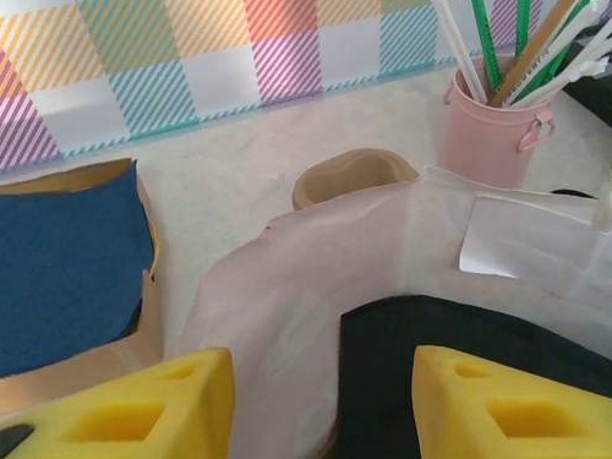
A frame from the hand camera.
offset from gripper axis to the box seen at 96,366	168 millimeters to the left and 204 millimeters down
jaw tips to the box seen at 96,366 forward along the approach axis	197 millimeters
